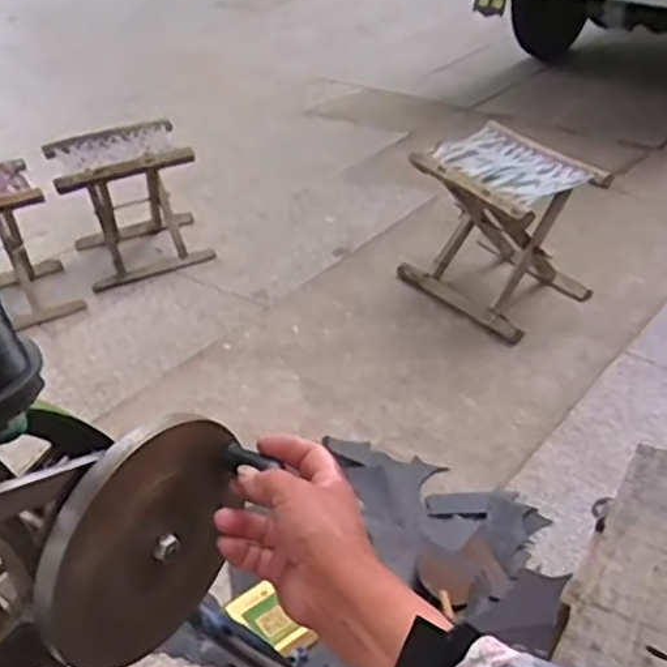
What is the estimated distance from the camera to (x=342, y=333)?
1.42m

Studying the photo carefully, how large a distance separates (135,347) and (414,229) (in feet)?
2.00

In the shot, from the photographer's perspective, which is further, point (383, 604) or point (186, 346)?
point (186, 346)

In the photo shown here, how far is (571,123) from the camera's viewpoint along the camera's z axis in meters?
1.88

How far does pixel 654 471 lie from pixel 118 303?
3.605 ft

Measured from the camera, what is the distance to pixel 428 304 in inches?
56.44

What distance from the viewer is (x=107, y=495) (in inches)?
17.67

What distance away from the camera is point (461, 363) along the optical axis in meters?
1.32

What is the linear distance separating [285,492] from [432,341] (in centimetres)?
94.6

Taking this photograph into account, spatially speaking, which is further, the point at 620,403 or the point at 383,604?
the point at 620,403

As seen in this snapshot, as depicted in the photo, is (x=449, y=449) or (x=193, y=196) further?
(x=193, y=196)

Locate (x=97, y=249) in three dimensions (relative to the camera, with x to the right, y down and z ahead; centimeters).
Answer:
(-50.6, -17.6, 172.1)

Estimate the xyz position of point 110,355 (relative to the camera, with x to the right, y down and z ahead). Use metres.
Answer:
(-0.405, 0.042, 1.439)

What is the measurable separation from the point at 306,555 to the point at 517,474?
76.5 cm

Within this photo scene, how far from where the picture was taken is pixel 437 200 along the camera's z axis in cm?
168.6

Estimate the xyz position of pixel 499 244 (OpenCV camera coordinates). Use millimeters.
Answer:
(311, -164, 1485)

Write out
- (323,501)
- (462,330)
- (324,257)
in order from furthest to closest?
1. (324,257)
2. (462,330)
3. (323,501)

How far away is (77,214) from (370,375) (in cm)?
93.3

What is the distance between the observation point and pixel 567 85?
2.00 m

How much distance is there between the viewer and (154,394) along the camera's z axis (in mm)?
1258

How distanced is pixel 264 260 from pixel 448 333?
0.47m

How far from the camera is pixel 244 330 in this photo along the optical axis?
1454mm

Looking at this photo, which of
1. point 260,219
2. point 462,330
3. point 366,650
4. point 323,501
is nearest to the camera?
point 366,650
